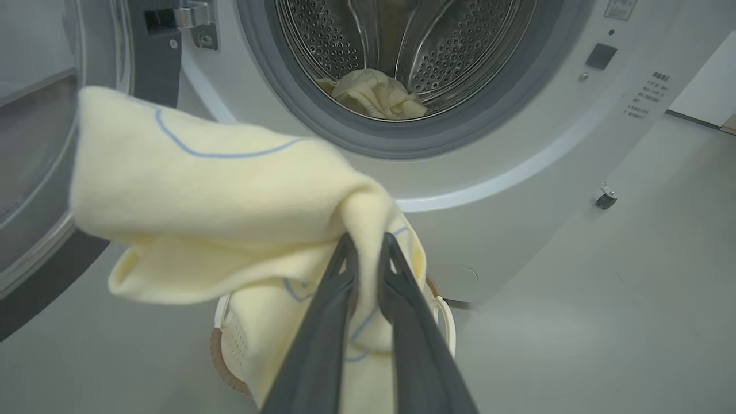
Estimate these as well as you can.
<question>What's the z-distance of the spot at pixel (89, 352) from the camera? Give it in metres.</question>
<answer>That's 0.403 m.</answer>
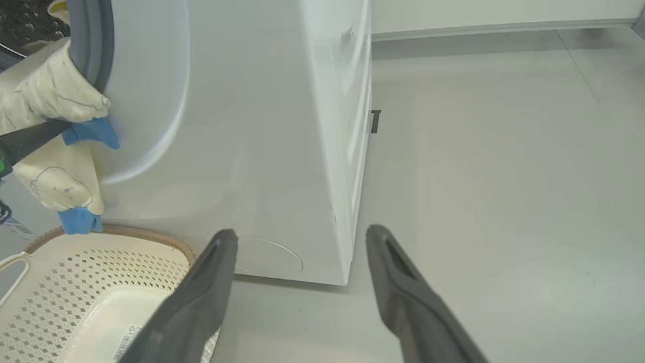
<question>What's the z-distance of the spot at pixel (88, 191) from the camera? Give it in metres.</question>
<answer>That's 0.363 m.</answer>
